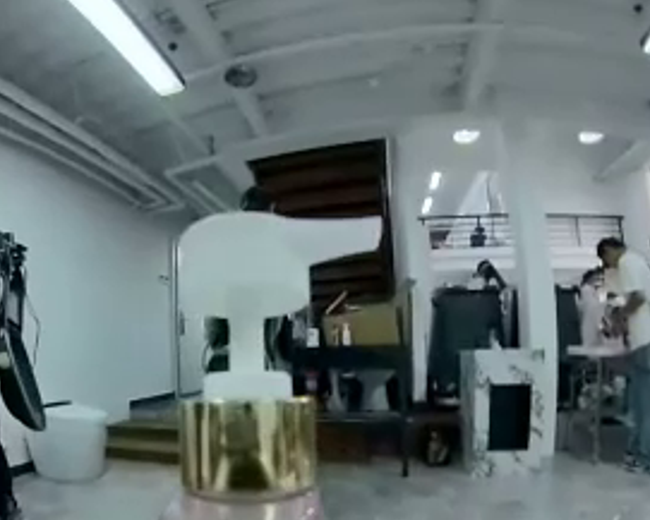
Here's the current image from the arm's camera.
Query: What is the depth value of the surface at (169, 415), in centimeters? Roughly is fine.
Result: 316 centimeters.
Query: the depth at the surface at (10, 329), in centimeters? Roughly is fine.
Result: It's 112 centimeters away.
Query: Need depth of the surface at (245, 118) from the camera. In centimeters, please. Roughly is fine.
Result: I'd say 331 centimeters.
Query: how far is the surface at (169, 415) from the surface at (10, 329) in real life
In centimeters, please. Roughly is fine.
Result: 244 centimeters
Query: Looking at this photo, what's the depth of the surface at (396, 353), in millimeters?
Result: Maybe 2394 millimeters.
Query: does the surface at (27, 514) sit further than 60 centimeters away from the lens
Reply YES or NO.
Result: YES
